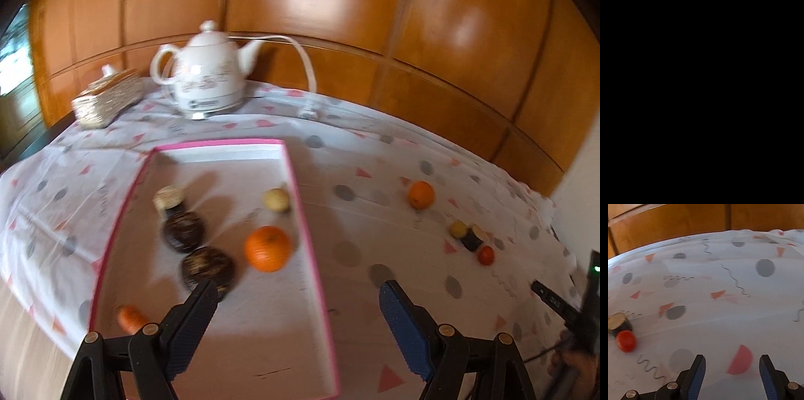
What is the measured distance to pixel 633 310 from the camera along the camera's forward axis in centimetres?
23.0

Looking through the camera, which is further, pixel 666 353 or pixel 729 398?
pixel 666 353

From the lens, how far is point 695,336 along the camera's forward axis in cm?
16.9

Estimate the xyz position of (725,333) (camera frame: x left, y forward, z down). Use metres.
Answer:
(-0.022, 0.165, 0.037)

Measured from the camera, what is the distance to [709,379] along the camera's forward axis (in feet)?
0.416

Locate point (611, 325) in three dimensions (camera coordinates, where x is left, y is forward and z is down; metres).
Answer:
(0.139, 0.174, 0.029)

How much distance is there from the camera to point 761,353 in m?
0.138

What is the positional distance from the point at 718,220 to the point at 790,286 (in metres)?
0.302

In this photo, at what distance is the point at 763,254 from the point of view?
0.937ft

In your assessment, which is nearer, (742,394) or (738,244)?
(742,394)

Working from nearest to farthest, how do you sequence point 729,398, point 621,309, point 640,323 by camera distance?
1. point 729,398
2. point 640,323
3. point 621,309

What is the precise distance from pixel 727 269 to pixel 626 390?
0.233 metres

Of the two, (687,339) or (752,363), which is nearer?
(752,363)

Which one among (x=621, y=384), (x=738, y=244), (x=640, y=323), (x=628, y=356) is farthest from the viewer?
(x=738, y=244)

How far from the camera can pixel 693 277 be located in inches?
10.66

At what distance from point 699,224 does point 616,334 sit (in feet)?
1.186

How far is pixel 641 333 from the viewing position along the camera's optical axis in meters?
0.187

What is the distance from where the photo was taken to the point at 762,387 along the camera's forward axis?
11.0 cm

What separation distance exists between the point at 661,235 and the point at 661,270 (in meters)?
0.171

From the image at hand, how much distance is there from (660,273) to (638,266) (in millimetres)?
71

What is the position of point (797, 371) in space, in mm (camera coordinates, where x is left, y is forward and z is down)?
(-92, 113, 71)

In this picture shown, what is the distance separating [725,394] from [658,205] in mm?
461

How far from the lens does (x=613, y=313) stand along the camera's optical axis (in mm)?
235
